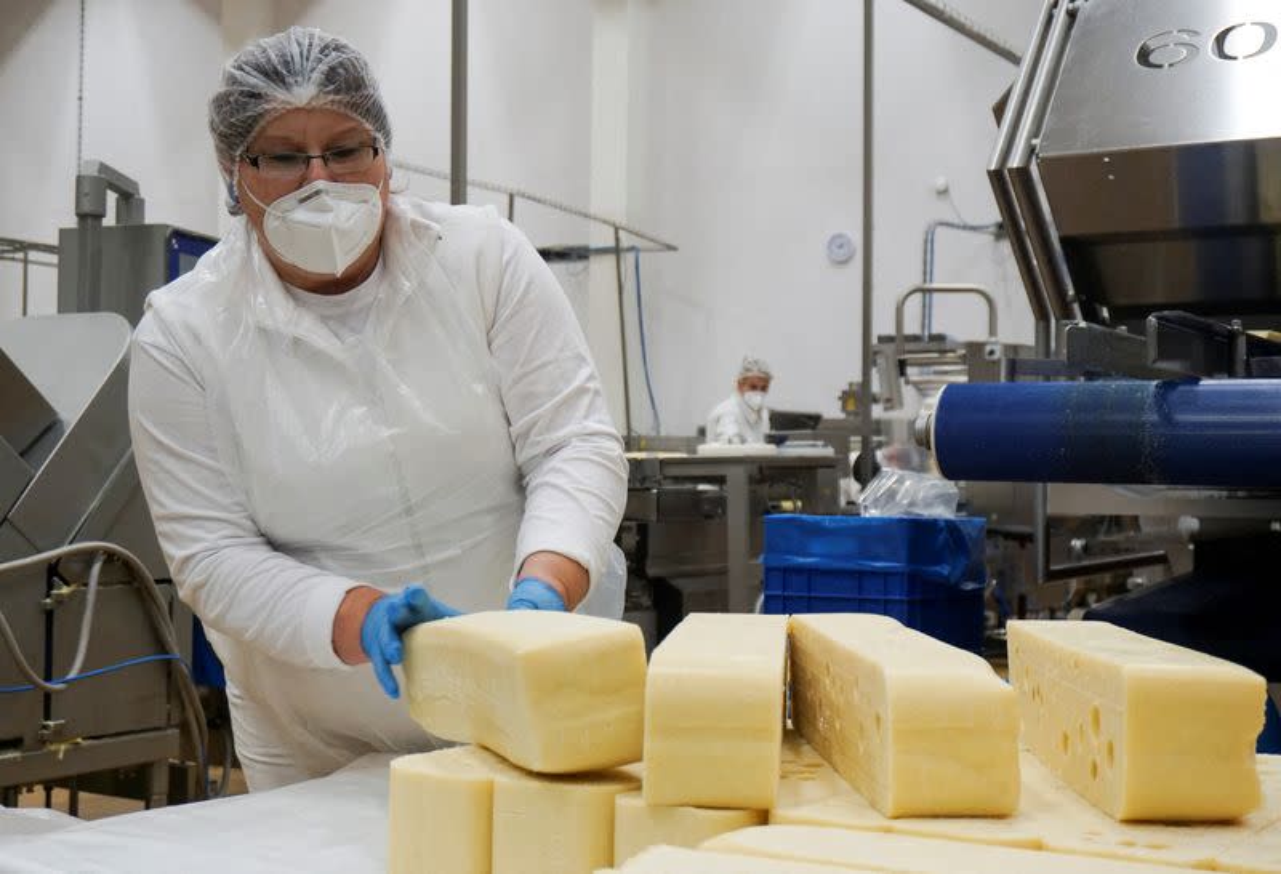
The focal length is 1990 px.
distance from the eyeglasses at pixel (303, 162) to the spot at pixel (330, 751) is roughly 0.6 meters
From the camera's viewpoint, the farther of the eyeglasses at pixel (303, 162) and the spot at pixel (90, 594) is the spot at pixel (90, 594).
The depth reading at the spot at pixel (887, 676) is 1.5 meters.
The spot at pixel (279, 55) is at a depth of 2.1 meters.
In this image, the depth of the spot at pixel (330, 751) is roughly 2.1 meters.
